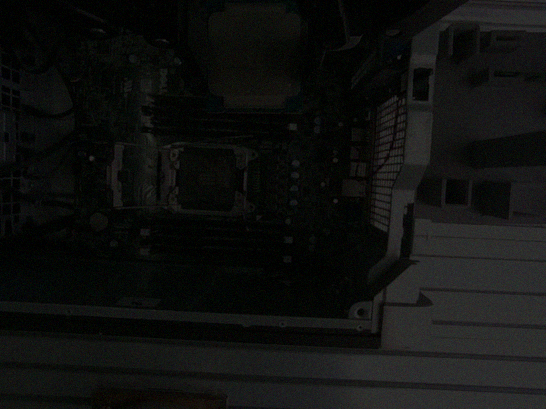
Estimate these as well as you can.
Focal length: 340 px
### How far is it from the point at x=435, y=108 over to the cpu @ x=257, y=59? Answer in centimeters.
It comes to 28.3 centimetres.

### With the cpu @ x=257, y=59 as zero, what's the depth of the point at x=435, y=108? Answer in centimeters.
21.3 centimetres farther.

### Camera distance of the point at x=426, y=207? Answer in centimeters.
About 37.5 centimetres from the camera.

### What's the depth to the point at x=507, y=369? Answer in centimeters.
It's 39.3 centimetres away.

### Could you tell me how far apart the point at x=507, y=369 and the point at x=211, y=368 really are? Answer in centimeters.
Approximately 34.8 centimetres.

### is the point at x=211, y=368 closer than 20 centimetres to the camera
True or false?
false

